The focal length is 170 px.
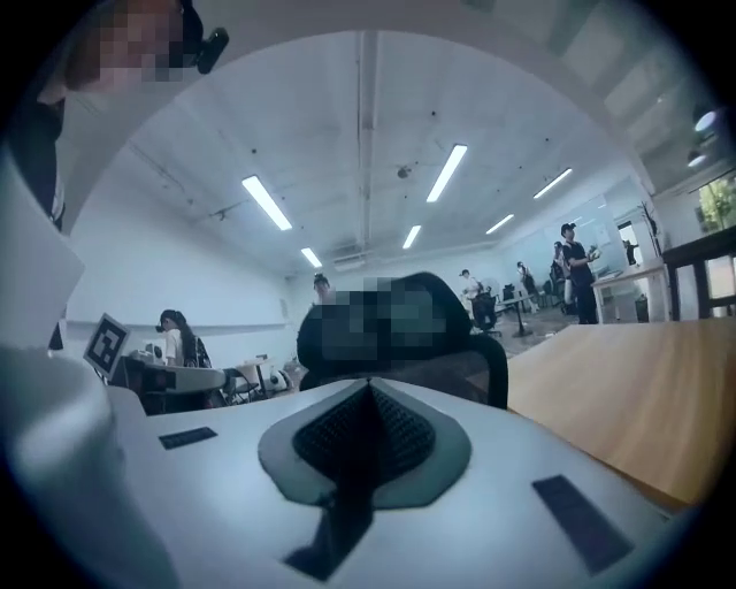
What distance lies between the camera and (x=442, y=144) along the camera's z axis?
8.009 ft

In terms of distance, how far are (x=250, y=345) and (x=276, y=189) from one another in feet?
10.70

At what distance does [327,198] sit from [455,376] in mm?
3659

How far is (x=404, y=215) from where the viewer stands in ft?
15.42

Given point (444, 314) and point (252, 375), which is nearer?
point (444, 314)

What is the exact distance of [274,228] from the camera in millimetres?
3518

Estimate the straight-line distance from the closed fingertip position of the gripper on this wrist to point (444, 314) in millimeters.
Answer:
302

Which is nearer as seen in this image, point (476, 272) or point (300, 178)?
point (300, 178)

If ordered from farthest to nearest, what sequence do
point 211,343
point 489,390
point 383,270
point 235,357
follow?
1. point 383,270
2. point 235,357
3. point 211,343
4. point 489,390

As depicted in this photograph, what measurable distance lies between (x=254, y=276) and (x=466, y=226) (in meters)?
7.33

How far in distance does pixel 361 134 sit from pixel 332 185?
3.736 feet

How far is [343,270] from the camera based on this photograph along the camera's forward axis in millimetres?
6020

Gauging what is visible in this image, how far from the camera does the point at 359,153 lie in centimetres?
223.6

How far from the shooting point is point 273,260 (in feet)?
15.99

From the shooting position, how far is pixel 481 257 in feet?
20.07

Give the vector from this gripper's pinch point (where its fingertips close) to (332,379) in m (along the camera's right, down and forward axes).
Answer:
(-0.075, 0.139, 0.264)

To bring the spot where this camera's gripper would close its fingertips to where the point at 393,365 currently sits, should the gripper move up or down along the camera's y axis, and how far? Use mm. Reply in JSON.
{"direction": "down", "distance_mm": 103}

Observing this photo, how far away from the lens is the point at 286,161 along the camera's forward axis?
2077 millimetres

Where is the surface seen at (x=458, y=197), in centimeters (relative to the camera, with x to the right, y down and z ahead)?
(246.4, -269.8, 413.7)

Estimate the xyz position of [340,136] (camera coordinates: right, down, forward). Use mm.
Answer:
(-388, -2199, 1904)

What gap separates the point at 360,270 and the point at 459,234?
162.92 inches

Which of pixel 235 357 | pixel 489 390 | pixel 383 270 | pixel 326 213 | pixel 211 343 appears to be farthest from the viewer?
pixel 383 270

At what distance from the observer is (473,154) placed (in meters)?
2.68

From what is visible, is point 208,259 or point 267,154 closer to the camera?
point 267,154

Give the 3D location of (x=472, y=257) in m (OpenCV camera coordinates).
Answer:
(4.001, -1.468, 6.116)

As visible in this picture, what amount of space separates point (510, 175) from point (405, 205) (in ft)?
9.87

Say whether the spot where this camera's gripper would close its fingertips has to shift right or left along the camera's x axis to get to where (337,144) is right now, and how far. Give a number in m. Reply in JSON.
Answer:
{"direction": "left", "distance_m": 0.446}
